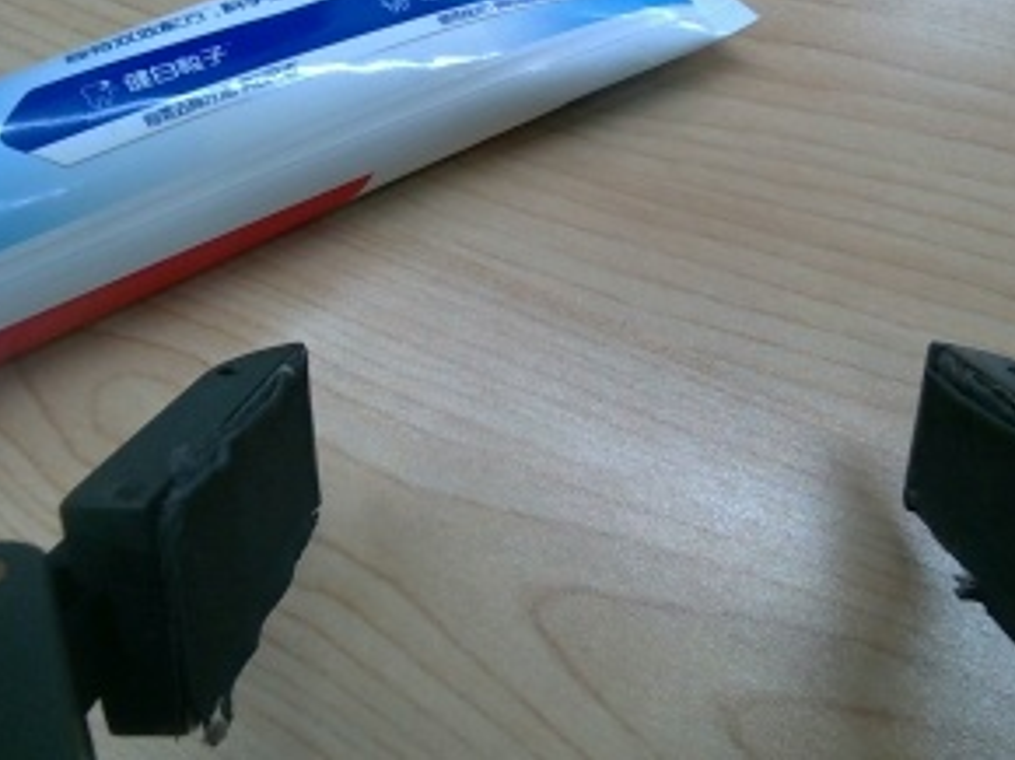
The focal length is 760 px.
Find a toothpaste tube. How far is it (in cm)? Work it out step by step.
Location: (208, 113)
Opposite edges: (183, 9), (281, 233)
Size in the image = √((281 - 183)² + (233 - 9)²) = 244 px
Real size ≈ 3.9 cm
Depth = focal length · real size / size in the image = 760 · 3.9 / 244 = 12.1 cm
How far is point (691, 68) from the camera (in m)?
0.15
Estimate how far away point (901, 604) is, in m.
0.10
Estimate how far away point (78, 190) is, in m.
0.11
